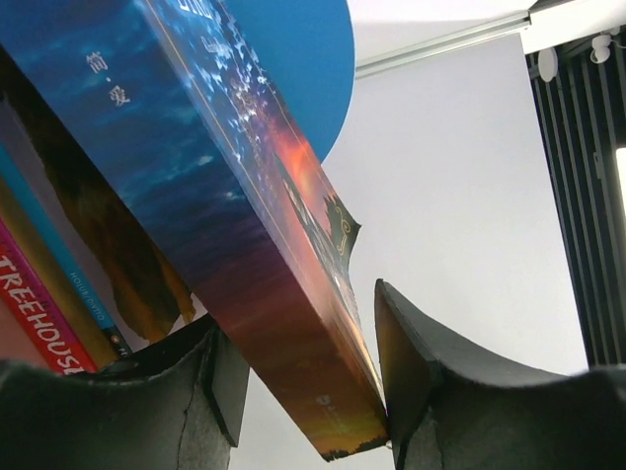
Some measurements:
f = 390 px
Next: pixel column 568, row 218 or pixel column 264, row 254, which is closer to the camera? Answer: Pixel column 264, row 254 is in front.
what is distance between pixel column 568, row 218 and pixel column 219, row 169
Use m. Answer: I'd say 2.829 m.
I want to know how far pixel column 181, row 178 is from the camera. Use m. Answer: Somewhere near 0.073 m.
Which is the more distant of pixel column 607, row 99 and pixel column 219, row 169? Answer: Pixel column 607, row 99 is deeper.
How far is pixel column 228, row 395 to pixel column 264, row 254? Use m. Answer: roughly 0.042 m
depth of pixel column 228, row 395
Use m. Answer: Roughly 0.098 m.
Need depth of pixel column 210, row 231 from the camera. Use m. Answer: Maybe 0.078 m.
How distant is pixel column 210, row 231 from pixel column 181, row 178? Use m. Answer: 0.012 m
